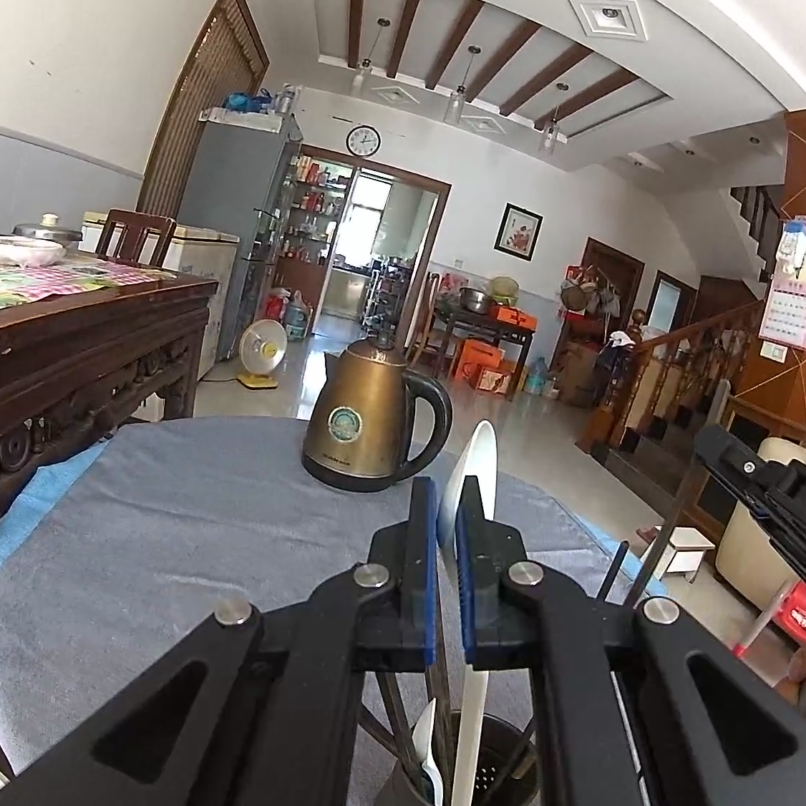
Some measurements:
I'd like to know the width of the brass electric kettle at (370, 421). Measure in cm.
About 20.7cm

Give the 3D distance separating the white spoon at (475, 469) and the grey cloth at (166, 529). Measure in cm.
About 43.4cm

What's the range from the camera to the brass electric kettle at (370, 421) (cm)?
About 62.8cm

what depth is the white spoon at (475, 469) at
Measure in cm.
About 13.5cm

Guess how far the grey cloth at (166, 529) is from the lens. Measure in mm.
About 401mm

